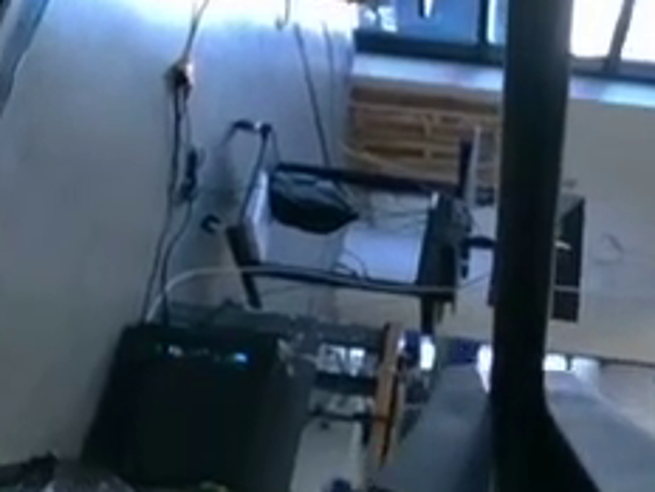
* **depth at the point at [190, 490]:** 2942mm
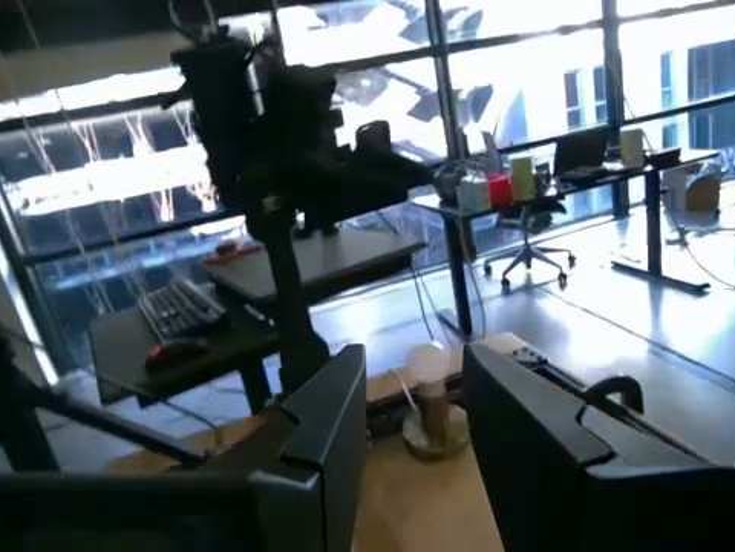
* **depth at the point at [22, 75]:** 2990mm
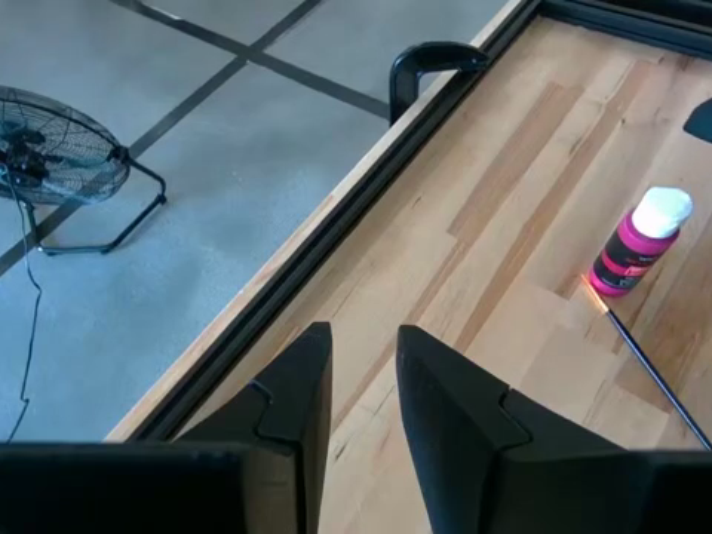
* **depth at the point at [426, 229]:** 432mm
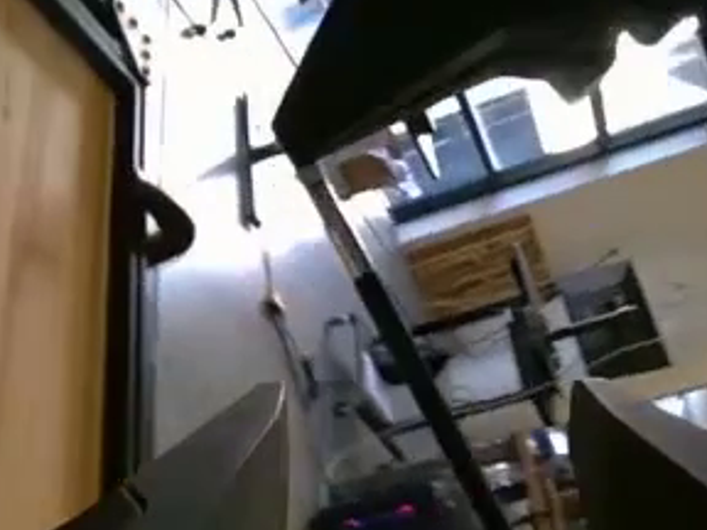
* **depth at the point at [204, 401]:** 2493mm
